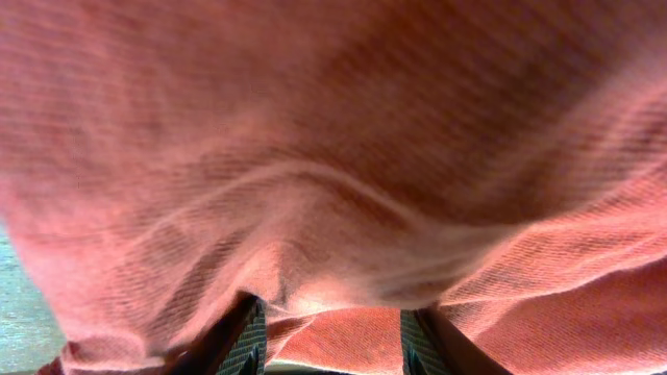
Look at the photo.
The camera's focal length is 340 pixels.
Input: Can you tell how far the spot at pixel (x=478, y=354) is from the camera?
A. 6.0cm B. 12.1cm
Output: A.
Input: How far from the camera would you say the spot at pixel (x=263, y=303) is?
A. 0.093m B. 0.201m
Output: A.
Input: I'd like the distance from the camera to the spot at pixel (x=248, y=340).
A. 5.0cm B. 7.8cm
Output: B.
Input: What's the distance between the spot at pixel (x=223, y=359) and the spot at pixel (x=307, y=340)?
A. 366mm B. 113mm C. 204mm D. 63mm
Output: D.
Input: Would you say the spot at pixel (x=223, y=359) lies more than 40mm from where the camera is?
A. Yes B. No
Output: A.
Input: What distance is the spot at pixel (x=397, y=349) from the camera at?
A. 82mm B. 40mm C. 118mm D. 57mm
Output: C.
